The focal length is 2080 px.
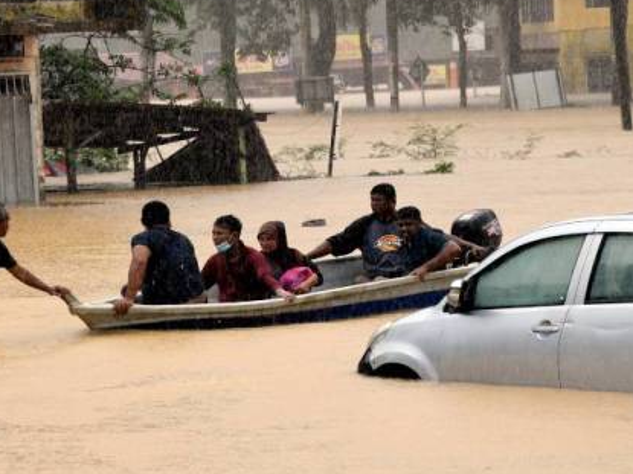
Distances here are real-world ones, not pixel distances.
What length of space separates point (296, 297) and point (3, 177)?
64.6ft

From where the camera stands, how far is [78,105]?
126ft

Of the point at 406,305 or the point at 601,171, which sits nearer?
the point at 406,305

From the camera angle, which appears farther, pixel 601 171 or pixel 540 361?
pixel 601 171

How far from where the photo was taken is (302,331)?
16343mm

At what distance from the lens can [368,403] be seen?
12.5 metres

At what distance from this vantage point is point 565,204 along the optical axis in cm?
3359

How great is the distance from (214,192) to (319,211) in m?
5.27

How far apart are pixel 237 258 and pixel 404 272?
5.03 feet

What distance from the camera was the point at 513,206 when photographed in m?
33.7

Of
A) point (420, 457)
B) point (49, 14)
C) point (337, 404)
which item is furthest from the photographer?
point (49, 14)

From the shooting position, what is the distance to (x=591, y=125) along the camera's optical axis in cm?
6381

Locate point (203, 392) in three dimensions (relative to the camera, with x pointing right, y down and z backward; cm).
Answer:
(-75, 103, -1376)

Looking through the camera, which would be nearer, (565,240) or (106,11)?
(565,240)

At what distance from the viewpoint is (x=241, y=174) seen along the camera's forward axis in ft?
136

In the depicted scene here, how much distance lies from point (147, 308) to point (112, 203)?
20927 mm

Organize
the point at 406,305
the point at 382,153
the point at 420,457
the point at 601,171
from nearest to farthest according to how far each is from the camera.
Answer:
1. the point at 420,457
2. the point at 406,305
3. the point at 601,171
4. the point at 382,153

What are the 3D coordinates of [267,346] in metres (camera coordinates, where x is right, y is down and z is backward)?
(-0.37, 0.83, -15.74)

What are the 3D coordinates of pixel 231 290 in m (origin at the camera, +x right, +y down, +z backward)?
(-0.69, 0.43, -16.73)

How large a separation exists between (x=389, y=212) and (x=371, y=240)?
1.01 feet

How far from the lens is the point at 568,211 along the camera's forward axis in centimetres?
3216

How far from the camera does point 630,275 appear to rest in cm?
1123

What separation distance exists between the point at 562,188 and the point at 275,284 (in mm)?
22204
